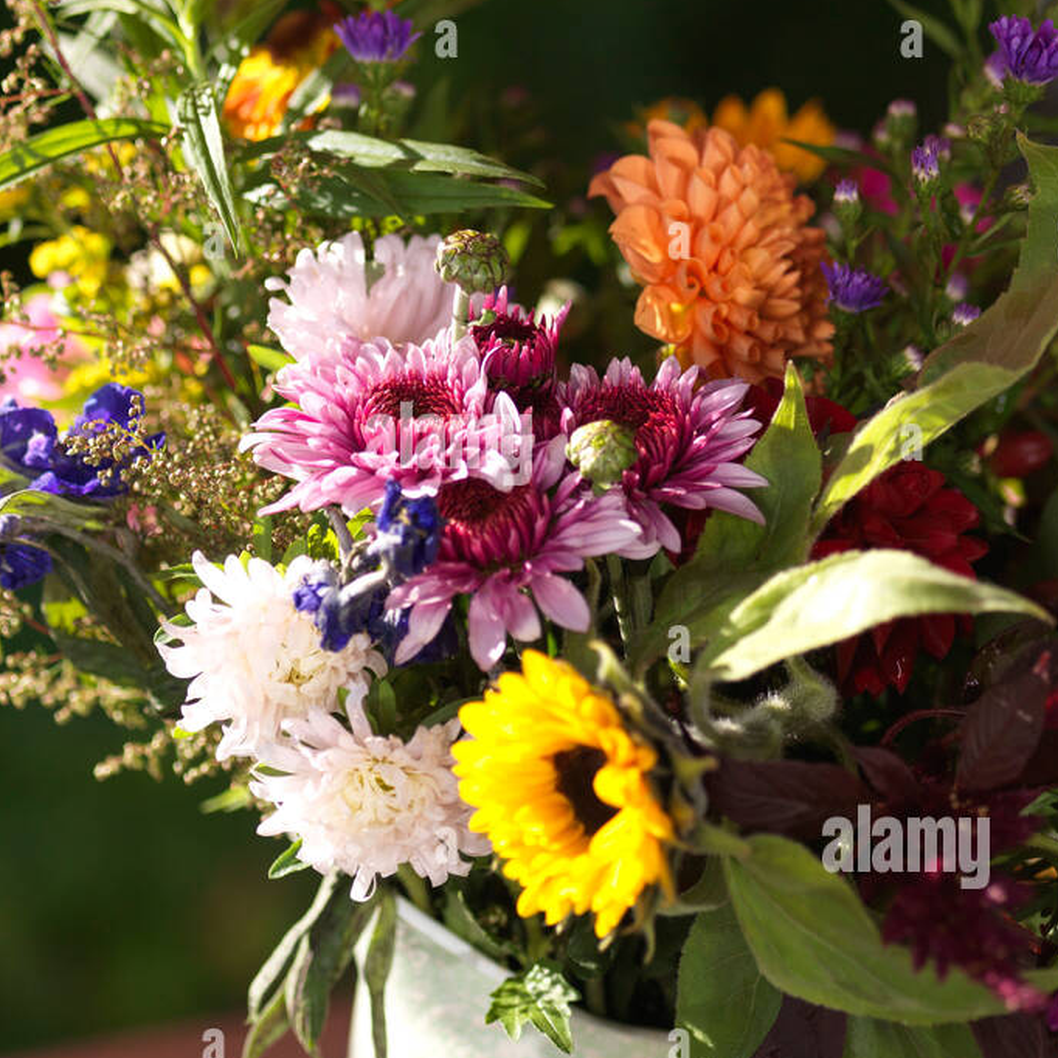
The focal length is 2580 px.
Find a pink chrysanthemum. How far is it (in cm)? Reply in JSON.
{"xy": [388, 427], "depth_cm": 52.7}
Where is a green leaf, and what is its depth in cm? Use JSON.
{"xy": [979, 340], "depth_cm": 53.6}
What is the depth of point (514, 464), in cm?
52.4
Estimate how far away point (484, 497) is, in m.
0.529
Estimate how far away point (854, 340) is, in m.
0.605
